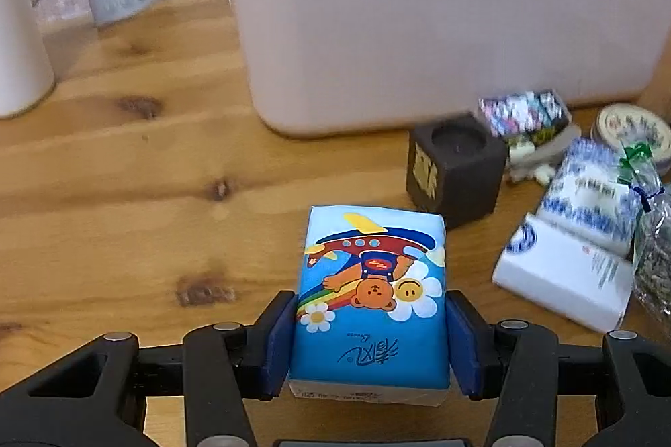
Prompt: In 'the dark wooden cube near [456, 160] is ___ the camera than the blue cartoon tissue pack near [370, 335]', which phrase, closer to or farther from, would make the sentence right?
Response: farther from

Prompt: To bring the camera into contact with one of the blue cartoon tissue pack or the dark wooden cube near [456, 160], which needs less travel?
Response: the blue cartoon tissue pack

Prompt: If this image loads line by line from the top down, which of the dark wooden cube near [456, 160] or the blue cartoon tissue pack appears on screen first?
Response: the dark wooden cube

